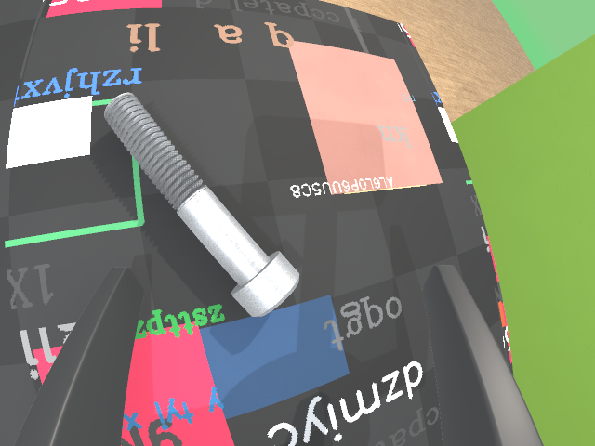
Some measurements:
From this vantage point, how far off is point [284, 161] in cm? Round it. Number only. 15
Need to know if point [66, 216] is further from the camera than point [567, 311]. no
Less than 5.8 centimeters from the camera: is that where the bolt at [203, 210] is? no
